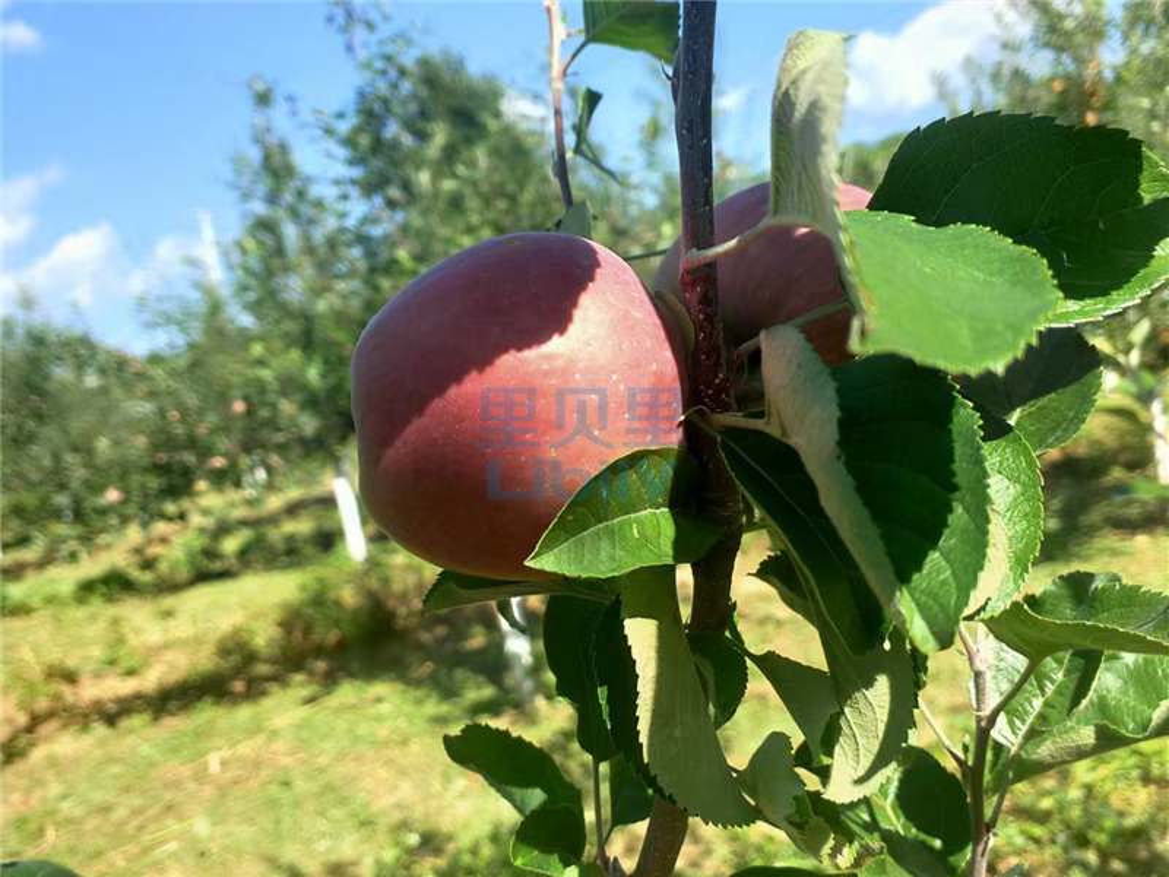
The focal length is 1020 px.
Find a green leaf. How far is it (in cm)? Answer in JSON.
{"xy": [890, 475], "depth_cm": 21.3}
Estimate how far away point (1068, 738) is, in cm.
36.2
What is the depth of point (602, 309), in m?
0.271
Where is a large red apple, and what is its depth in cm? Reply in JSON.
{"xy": [507, 396], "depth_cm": 26.3}
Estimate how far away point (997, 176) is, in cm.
26.4
